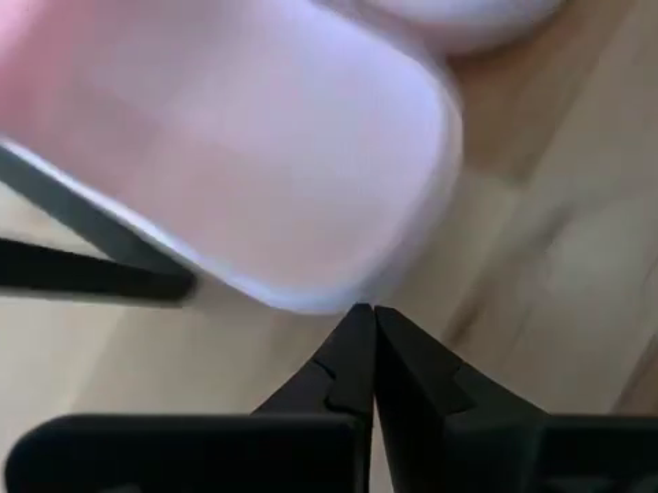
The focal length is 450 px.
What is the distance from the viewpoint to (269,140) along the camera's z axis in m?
0.139

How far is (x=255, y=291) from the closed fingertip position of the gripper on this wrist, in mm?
44

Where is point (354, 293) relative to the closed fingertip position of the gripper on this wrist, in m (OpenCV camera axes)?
(-0.005, -0.006, 0.019)

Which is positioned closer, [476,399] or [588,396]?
[476,399]

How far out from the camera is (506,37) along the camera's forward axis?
0.135 metres

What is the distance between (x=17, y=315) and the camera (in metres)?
0.163

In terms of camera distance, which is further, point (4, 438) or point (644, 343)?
point (4, 438)

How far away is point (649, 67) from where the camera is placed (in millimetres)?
125

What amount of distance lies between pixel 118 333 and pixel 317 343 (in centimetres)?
7.0

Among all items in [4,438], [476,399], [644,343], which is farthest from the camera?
[4,438]

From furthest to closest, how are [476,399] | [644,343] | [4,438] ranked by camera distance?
[4,438], [644,343], [476,399]

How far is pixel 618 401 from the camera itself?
0.367 ft

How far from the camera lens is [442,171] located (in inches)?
4.95

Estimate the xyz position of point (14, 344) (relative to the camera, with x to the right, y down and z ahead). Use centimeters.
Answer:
(-11.3, 3.5, 16.1)

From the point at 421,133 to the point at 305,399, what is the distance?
0.298 ft

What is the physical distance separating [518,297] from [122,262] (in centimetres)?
13.1

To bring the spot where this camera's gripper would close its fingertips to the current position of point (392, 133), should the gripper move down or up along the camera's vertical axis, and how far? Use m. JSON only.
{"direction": "up", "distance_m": 0.053}

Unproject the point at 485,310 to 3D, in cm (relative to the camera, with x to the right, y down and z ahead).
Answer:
(4.4, 1.8, 12.4)

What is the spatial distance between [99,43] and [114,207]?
60mm

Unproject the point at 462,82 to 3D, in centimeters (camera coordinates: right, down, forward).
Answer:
(4.2, -5.2, 13.9)

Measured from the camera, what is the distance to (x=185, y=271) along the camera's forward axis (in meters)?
0.148

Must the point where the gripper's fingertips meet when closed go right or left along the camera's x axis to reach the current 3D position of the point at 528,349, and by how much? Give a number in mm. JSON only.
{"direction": "right", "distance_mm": 42}

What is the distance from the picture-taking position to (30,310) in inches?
6.37

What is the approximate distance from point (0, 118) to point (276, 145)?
0.343ft

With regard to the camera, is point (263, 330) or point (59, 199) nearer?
point (263, 330)

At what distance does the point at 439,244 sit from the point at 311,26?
0.080 m

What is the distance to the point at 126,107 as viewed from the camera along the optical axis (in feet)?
0.503
